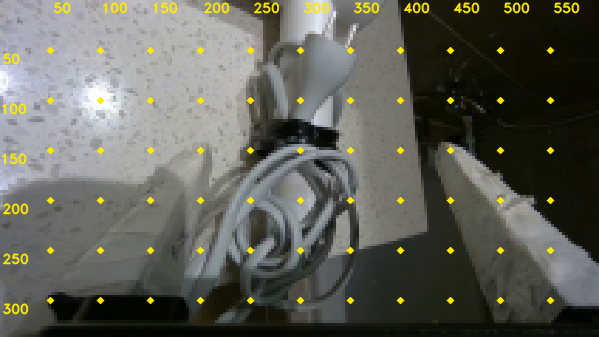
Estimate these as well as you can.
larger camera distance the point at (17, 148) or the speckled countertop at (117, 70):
the speckled countertop at (117, 70)
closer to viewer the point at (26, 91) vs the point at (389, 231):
the point at (26, 91)
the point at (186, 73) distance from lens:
16.4 cm
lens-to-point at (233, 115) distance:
17.9 cm
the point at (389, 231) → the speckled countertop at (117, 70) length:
22.9 cm
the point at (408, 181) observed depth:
29.3 cm
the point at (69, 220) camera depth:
12.3 cm
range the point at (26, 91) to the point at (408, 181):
28.1 cm
